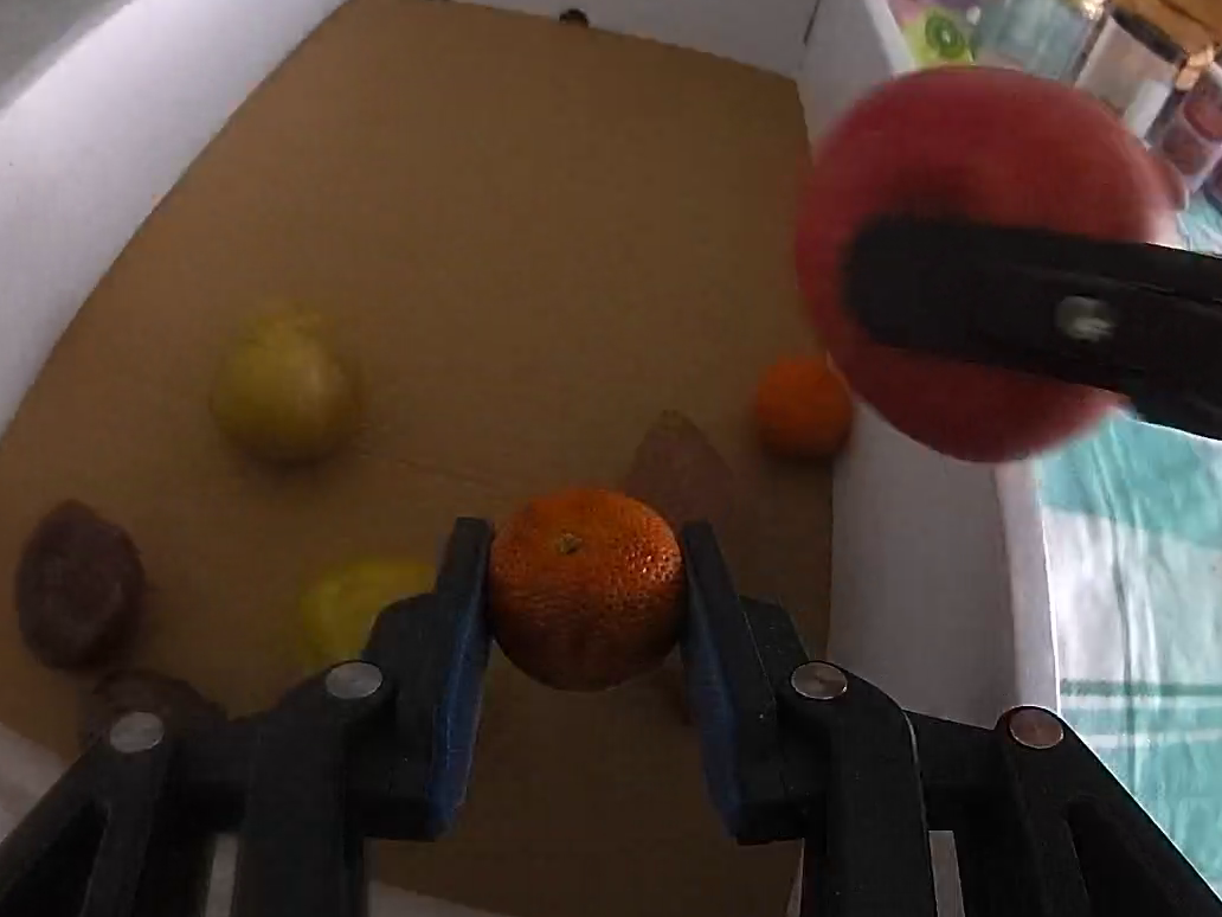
1. If the photo were rotated 180 degrees, which side of the small orange at (x=584, y=565) would the small dark round fruit at (x=77, y=576) be on, right or left?
A: left
B: right
B
2. If I exchange the positions of the small orange at (x=584, y=565) and the small dark round fruit at (x=77, y=576), which way does the small dark round fruit at (x=77, y=576) travel in this photo, right or left?
A: left
B: right
B
